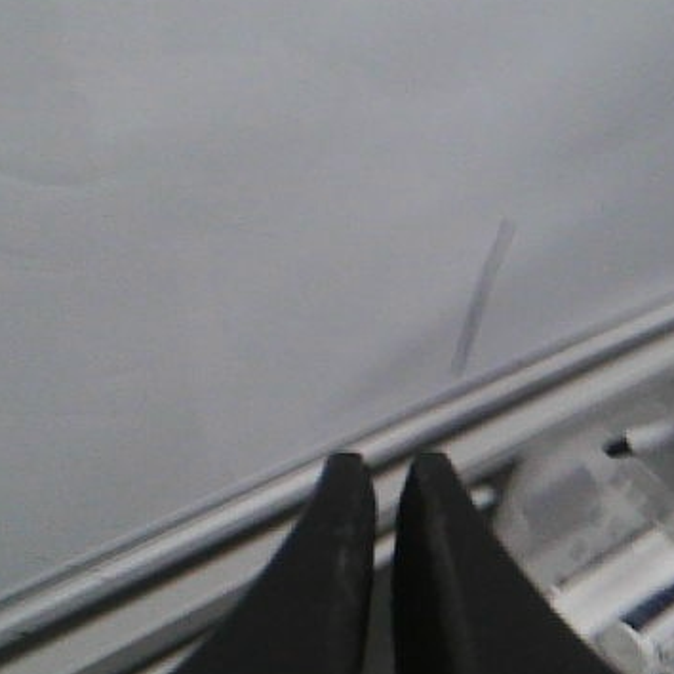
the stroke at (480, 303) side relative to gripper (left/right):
Right
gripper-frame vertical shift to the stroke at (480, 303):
Down 6 centimeters
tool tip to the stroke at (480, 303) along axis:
21 centimeters
